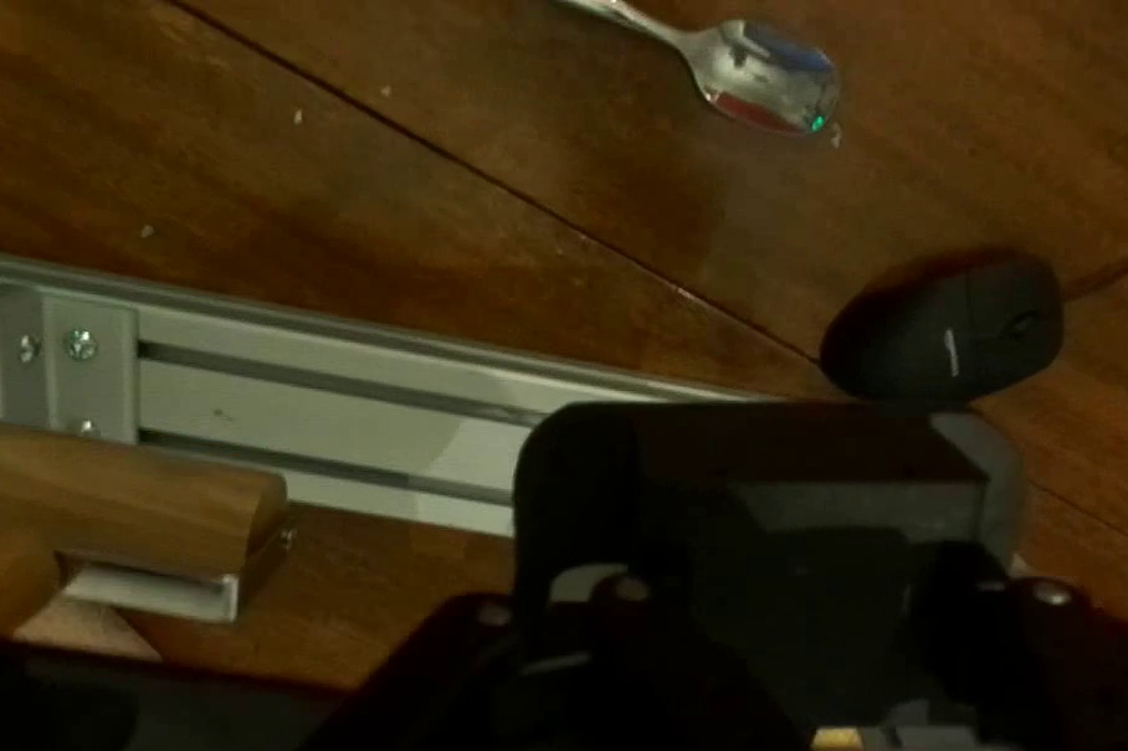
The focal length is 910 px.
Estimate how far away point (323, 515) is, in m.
0.469
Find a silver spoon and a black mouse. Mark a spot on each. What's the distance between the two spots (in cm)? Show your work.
Silver spoon: at (764, 76), depth: about 37.6 cm
Black mouse: at (936, 339), depth: about 40.6 cm
Difference in the image plane: about 13.3 cm
Depth difference = 40.6 - 37.6 = 3.0 cm
Distance = sqrt(difference in the image plane^2 + depth difference^2) = sqrt(13.3^2 + 3.0^2) = 13.6 cm
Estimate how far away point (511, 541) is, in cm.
47.3
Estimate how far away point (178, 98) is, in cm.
39.1
